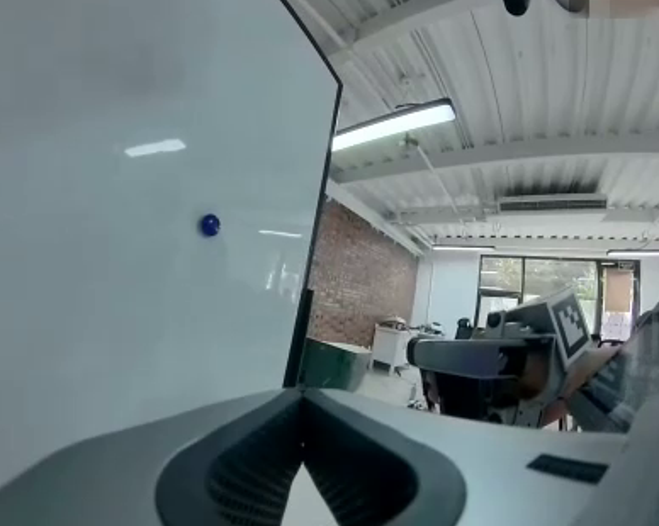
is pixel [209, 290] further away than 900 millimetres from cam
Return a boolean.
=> False
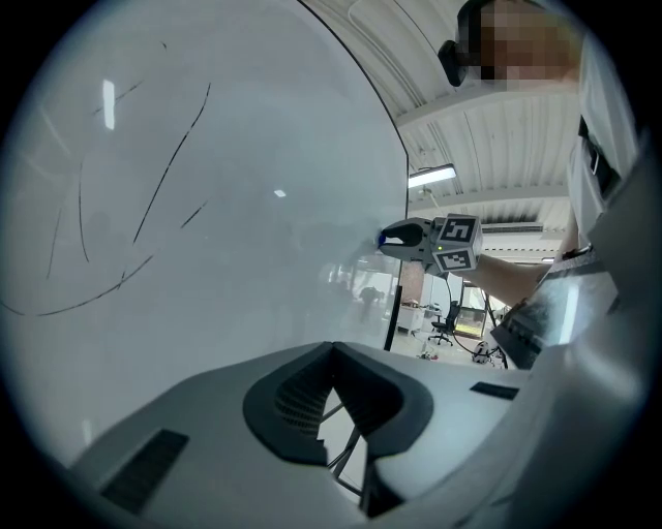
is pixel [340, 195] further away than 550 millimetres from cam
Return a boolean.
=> False
